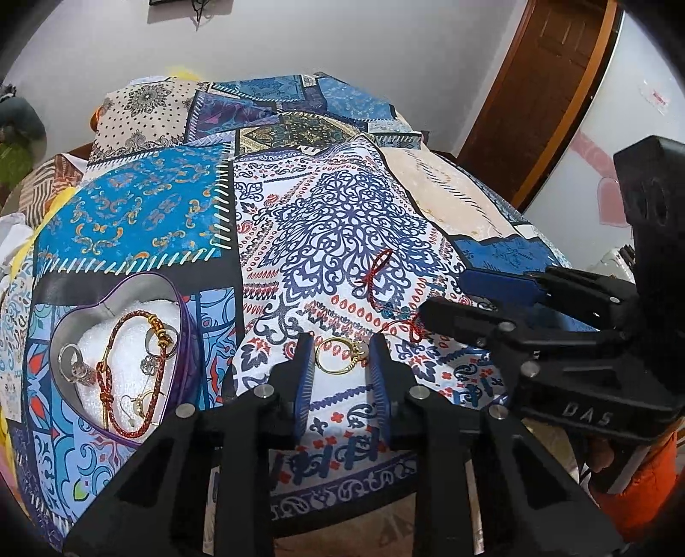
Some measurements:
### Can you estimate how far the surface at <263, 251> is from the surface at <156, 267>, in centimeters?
8.7 centimeters.

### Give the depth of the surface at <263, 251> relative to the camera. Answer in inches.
7.3 inches.

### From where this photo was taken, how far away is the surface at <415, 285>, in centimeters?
15.5 centimeters.

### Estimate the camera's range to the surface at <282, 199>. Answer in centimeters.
21.8 centimeters.

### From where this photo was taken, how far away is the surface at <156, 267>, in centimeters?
16.4 centimeters.

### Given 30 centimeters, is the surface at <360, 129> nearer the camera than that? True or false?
False.

